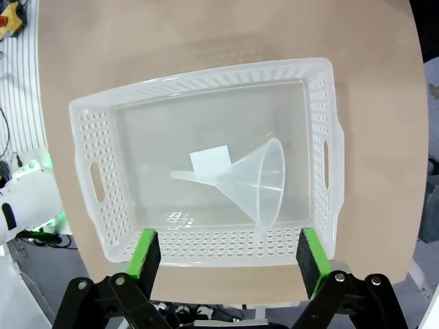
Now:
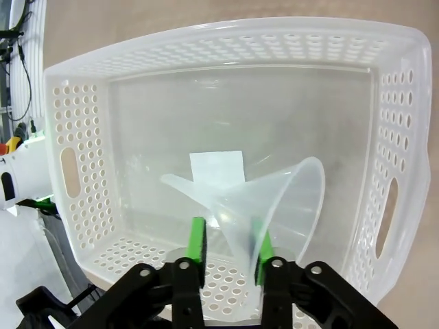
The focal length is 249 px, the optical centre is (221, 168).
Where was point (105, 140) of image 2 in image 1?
[117, 155]
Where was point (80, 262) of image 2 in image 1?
[110, 257]
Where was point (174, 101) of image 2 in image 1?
[173, 118]
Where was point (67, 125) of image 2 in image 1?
[91, 144]
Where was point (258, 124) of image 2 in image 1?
[235, 125]
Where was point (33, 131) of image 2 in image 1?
[20, 165]
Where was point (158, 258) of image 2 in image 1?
[175, 238]
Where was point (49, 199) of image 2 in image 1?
[42, 229]
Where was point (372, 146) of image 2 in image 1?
[309, 127]
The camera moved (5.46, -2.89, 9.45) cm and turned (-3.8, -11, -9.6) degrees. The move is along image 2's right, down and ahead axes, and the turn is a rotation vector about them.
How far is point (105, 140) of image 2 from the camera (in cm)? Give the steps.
Match in image 1: (117, 155)
Lens distortion: too large to triangulate
Depth by eye ≈ 26.2 cm
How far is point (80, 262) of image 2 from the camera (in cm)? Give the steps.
Match in image 1: (110, 257)
Lens distortion: too large to triangulate
Depth by eye ≈ 23.5 cm
